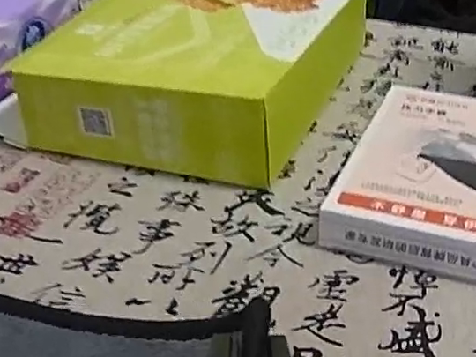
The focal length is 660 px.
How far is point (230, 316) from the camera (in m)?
0.248
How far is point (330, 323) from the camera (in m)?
0.249
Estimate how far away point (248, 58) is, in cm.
33.3
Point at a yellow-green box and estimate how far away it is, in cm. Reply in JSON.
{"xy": [198, 75], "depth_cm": 32.0}
